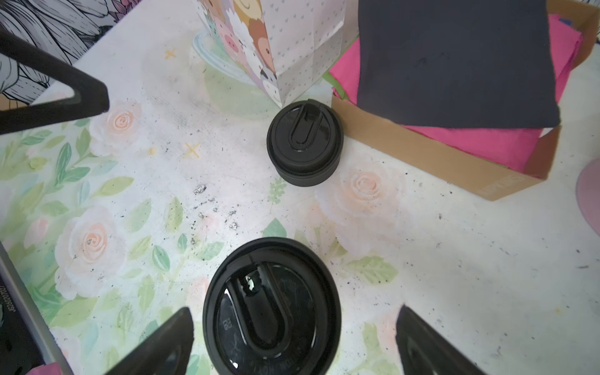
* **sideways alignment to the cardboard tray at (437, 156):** right 6 inches
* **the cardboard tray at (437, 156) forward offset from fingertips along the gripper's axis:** 6 inches
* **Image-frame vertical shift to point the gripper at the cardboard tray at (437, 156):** up
